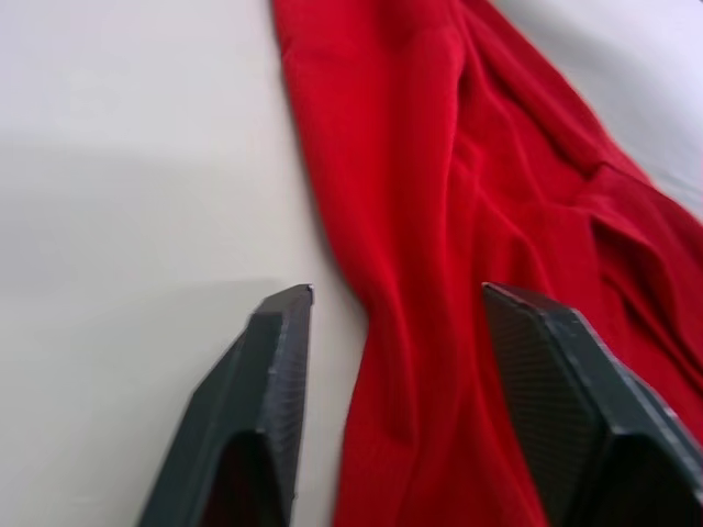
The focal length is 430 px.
| the surface at x=444, y=234 distance to camera | 5 in |
| depth reading for the surface at x=289, y=194 | 5 in |
| the surface at x=436, y=155 camera range | 5 in |
